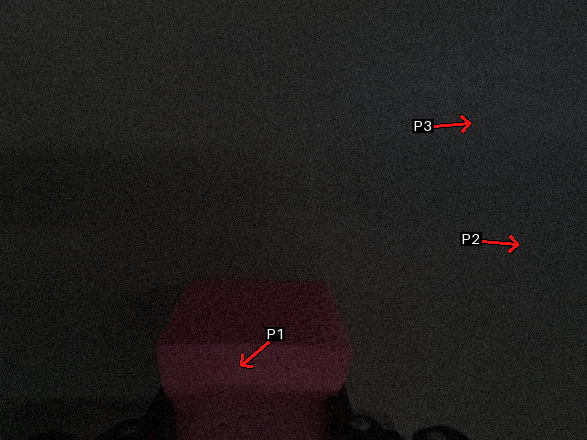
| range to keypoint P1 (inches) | 4.7 |
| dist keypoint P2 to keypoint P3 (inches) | 2.3 |
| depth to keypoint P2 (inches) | 7.3 |
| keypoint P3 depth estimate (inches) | 6.9 |
